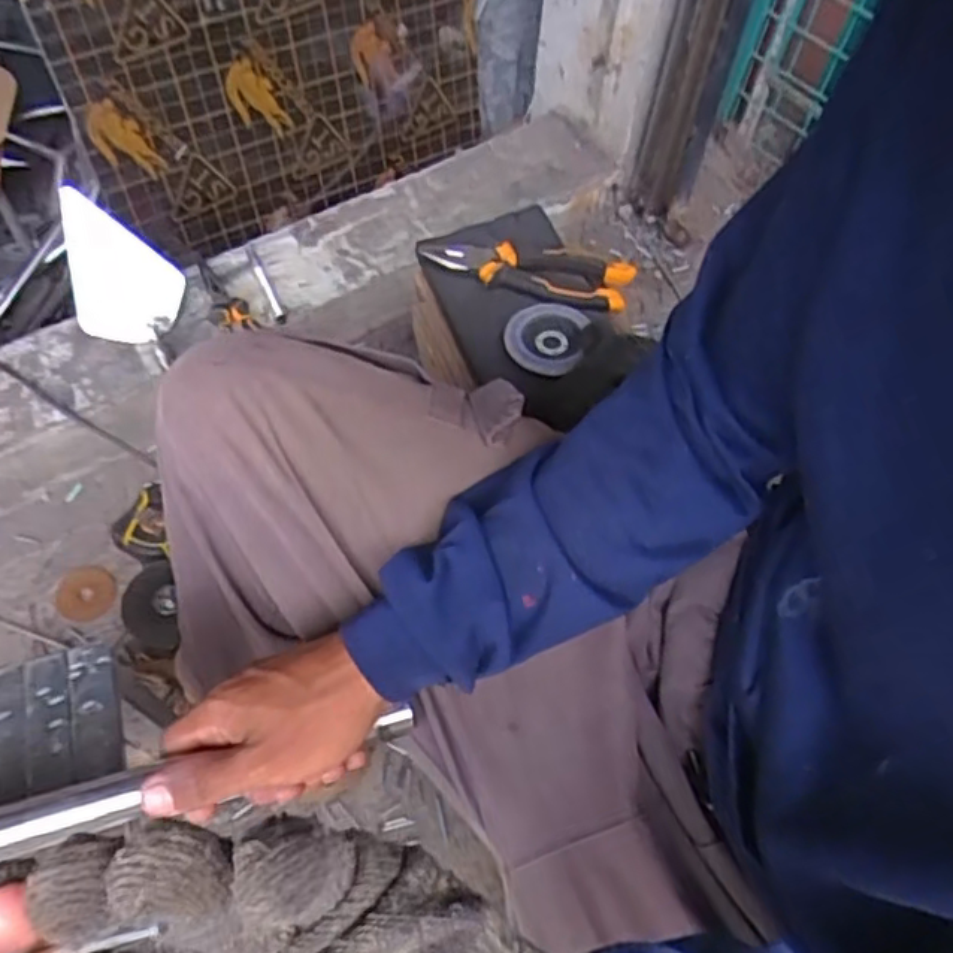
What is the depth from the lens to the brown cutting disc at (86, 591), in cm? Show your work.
Opposite edges: (54, 594), (118, 594)
Actual span across the line of sight ≈ 7.1 cm
Apparent span = 118 − 54 = 64 px
Focal length ≈ 830 px
Distance = focal length × actual span / apparent span = 830 × 7.1 / 64 = 92.1 cm
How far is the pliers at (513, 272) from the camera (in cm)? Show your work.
Opposite edges: (416, 250), (626, 286)
Actual span across the line of sight ≈ 19.6 cm
Apparent span = √((626 − 416)² + (286 − 250)²) = 213 px
Distance = focal length × actual span / apparent span = 830 × 19.6 / 213 = 76.4 cm
